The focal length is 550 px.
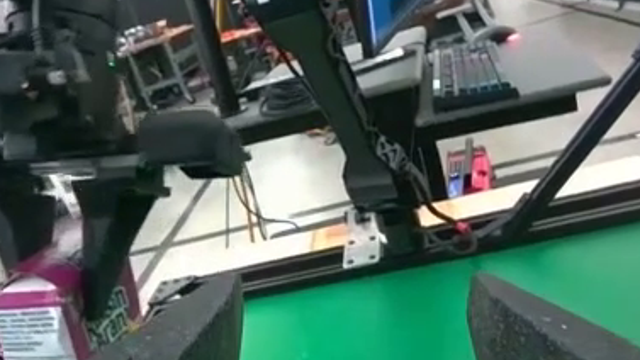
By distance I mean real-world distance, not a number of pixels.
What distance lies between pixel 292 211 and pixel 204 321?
2.989 m

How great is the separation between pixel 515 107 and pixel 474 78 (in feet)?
0.372

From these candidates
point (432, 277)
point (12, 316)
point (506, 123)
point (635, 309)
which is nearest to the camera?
point (12, 316)

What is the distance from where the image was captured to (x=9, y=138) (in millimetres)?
266

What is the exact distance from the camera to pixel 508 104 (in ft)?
3.398

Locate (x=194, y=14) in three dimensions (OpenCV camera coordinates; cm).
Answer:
(-26.3, -34.5, 115.2)

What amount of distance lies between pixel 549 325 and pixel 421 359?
50.4cm

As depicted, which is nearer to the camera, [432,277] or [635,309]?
[635,309]

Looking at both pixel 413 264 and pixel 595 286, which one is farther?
pixel 413 264

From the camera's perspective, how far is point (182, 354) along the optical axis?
0.070 meters

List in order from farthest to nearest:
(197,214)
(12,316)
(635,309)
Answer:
(197,214) → (635,309) → (12,316)

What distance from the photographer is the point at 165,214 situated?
3.663 meters

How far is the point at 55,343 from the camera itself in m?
0.256

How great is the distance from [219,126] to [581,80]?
0.936 meters

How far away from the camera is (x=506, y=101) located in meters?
1.042

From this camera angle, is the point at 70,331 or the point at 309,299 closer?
the point at 70,331

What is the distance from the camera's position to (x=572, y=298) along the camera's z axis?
0.574m

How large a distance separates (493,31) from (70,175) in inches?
55.17

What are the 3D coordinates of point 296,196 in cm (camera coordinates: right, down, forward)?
(-14.3, 9.7, 325.0)

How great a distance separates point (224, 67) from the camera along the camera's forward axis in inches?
47.05

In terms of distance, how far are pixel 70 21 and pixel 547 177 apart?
56.1cm

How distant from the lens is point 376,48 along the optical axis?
3.107 ft

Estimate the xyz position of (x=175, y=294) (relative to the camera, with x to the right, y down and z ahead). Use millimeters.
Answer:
(-214, 170, 804)
